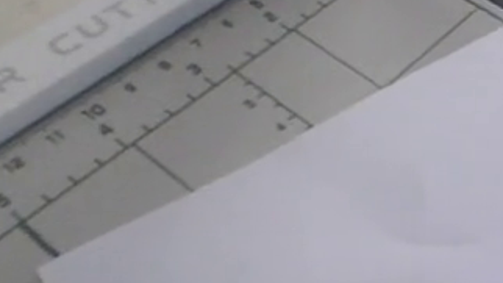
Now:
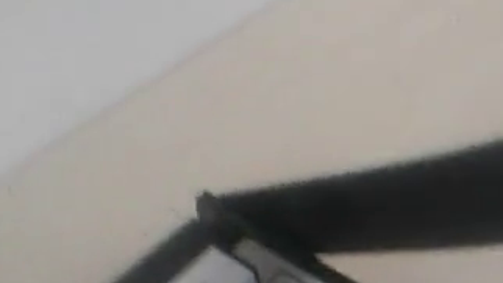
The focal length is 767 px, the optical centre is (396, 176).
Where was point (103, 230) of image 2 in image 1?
out of view
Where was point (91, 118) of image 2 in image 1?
out of view
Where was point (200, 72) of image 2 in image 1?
out of view
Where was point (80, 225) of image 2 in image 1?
out of view
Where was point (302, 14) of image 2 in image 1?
out of view
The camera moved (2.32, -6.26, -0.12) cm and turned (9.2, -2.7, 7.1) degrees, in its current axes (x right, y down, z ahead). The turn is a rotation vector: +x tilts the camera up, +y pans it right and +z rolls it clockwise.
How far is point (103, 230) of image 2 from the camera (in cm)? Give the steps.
Same point in image 1: out of view, so can't triangulate
Depth by eye ≈ 30.3 cm
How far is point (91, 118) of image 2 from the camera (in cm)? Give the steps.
Same point in image 1: out of view, so can't triangulate
Depth by eye ≈ 35.0 cm
